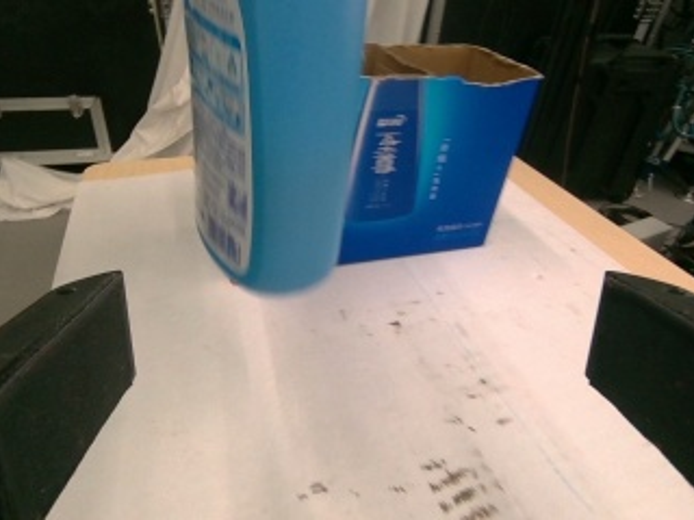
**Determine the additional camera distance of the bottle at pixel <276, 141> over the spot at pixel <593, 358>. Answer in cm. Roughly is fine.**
5 centimetres.

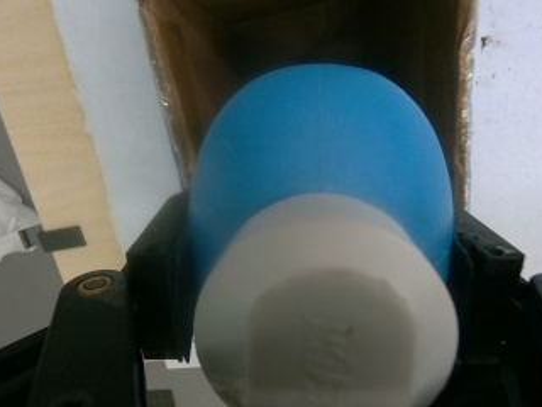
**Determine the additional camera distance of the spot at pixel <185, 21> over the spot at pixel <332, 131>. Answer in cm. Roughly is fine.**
7 centimetres.

